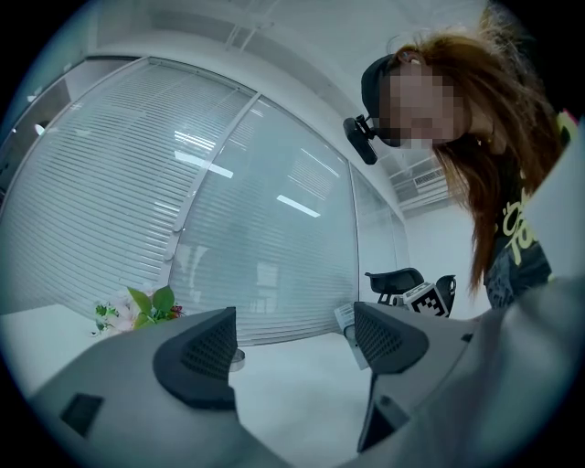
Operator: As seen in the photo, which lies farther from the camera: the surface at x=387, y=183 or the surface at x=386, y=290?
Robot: The surface at x=387, y=183.
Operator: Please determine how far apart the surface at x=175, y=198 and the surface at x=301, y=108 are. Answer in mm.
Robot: 1374 millimetres.
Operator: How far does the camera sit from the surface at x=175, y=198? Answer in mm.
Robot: 395 millimetres.
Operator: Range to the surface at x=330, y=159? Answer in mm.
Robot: 1114 millimetres.
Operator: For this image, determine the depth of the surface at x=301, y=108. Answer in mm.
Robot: 1059 millimetres.
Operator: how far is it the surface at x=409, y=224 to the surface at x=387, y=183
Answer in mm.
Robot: 1065 millimetres.
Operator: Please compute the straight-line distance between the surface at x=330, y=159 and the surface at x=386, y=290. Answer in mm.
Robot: 1101 millimetres.
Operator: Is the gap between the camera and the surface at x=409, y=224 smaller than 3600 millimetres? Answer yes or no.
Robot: Yes.
